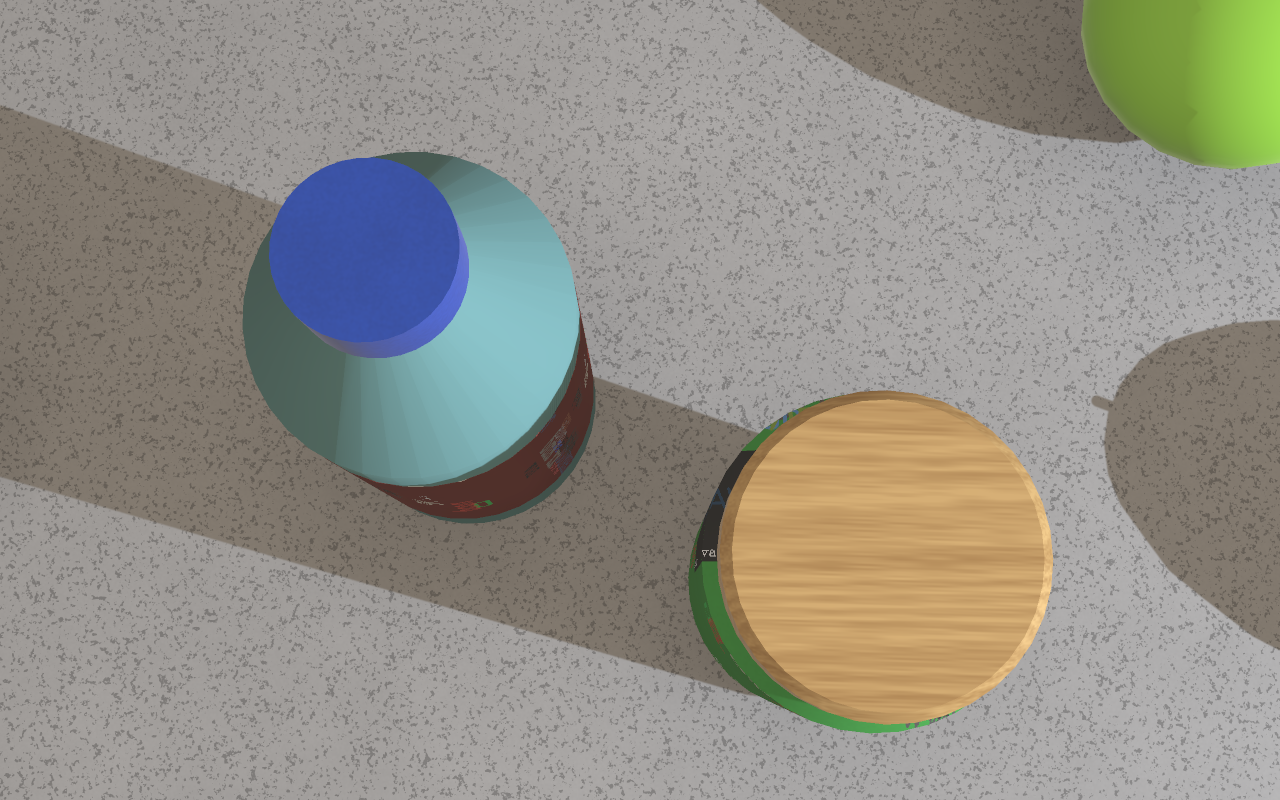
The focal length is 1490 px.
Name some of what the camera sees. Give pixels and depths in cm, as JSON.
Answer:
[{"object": "bottle", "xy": [423, 334], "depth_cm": 23.8}]

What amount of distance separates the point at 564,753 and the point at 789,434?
0.462 feet

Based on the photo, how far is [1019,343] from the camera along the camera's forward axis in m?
0.381

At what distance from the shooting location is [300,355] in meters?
0.258

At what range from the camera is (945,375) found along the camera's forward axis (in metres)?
0.379

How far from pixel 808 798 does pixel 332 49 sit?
9.00 inches

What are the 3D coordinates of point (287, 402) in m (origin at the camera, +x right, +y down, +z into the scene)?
(-0.064, 0.000, 0.269)

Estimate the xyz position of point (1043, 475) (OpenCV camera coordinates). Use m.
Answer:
(0.102, 0.019, 0.375)

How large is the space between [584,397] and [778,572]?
89mm

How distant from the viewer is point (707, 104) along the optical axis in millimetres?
391

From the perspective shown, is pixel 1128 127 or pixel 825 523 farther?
pixel 1128 127

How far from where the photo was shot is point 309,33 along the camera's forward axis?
1.297 ft

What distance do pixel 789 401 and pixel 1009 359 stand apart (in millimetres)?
57

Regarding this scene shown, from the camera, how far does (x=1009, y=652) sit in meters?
0.252

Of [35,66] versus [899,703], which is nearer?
[899,703]

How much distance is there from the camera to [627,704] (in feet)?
1.202

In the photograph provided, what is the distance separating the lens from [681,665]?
368 millimetres

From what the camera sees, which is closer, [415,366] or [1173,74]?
[415,366]
